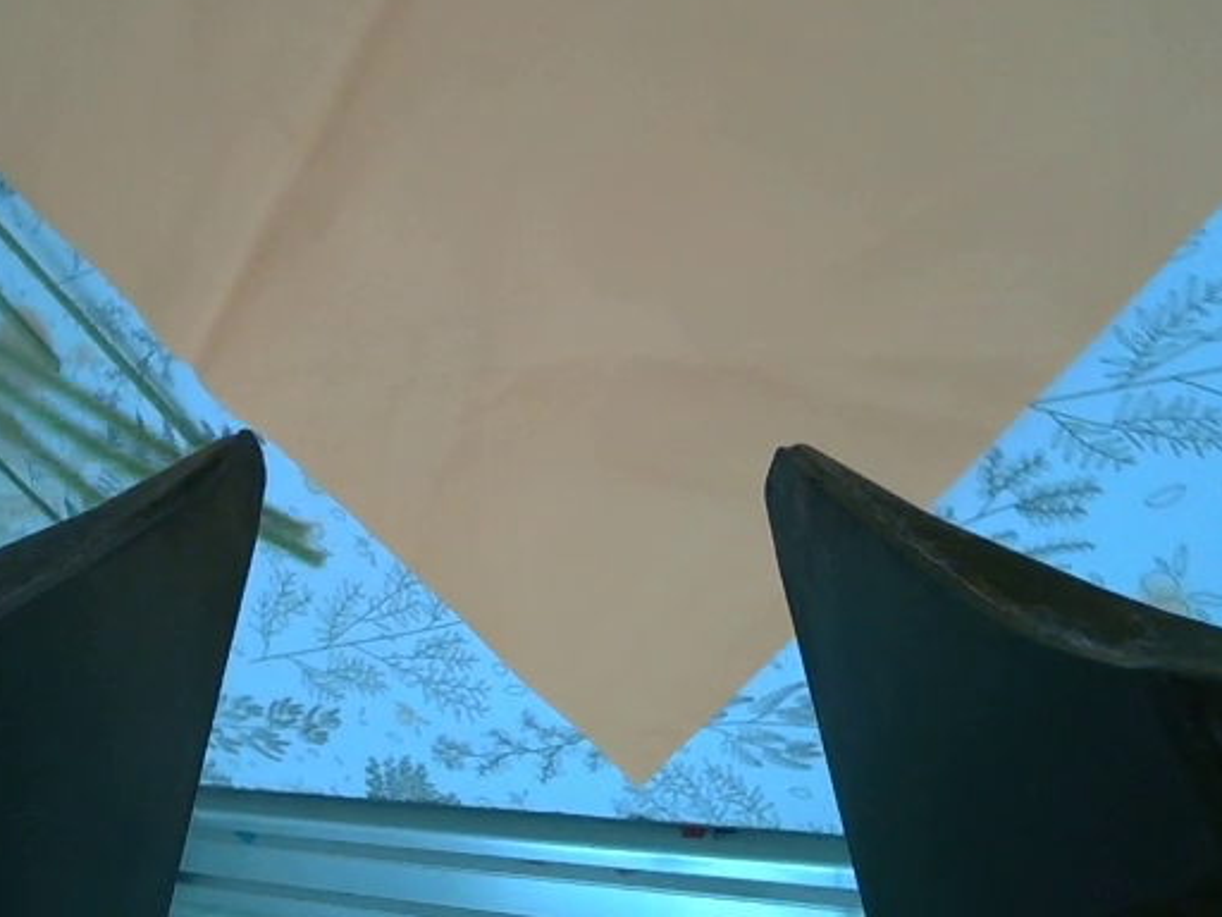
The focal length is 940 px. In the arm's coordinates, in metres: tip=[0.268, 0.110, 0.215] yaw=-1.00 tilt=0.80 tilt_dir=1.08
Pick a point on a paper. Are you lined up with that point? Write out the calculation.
Paper: pixel (569, 142)
Going straight down, the gripper lands at: (779, 296)
Gap right in the image ≈ -0.079 m
Gap up in the image ≈ 0.052 m
Image right, in the arm's axes = (cos(yaw), sin(yaw)) = (cos(-1.00), sin(-1.00)) = (0.540, -0.841)
Image up, in the arm's axes = (-sin(yaw), cos(yaw)) = (0.841, 0.540)
Move = gap right × image right + gap up × image up = -0.079 × (0.540, -0.841) + 0.052 × (0.841, 0.540) = (0.001, 0.095) m
Goal = tip + move = (0.268, 0.110) + (0.001, 0.095) = (0.269, 0.205) m
Distance to move = √(0.001² + 0.095²) = 0.095 m
Lined up (within 0.02 m)? 0.095 ≥ 0.02, so no
